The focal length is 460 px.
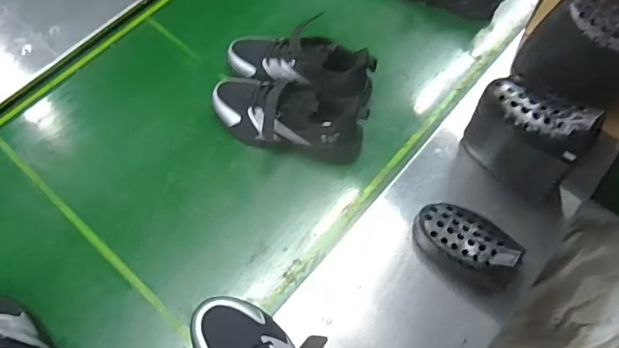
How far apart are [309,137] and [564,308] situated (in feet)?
2.410

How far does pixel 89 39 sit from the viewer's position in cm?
78.8

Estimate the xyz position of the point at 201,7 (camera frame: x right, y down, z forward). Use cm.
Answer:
(-19.6, -30.3, 84.1)

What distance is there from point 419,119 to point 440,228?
225 mm

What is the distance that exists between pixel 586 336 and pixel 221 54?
991mm

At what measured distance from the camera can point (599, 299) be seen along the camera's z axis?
1.039 meters

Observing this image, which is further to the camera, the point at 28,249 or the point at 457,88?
the point at 457,88

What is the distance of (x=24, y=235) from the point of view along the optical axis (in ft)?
2.222

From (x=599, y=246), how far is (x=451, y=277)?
624 millimetres

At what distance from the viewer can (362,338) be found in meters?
0.596

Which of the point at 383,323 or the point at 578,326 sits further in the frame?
the point at 578,326

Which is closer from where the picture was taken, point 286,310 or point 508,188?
point 286,310

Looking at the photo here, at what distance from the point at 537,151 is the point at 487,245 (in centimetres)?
14.4

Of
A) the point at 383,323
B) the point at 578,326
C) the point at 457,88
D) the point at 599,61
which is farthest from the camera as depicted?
the point at 578,326

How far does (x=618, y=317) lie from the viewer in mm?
1045

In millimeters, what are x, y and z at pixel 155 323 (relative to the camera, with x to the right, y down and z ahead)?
(-208, 202, 625)

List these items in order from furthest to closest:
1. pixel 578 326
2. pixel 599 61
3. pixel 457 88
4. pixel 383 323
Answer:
pixel 578 326
pixel 457 88
pixel 599 61
pixel 383 323

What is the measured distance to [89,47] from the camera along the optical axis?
0.793 metres

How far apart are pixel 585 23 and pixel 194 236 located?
24.34 inches

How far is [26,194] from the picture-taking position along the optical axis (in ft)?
2.314

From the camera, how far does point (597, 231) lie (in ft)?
3.403

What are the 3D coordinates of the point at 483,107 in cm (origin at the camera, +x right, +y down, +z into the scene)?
(24.0, -9.2, 63.7)

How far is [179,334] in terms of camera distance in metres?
0.620
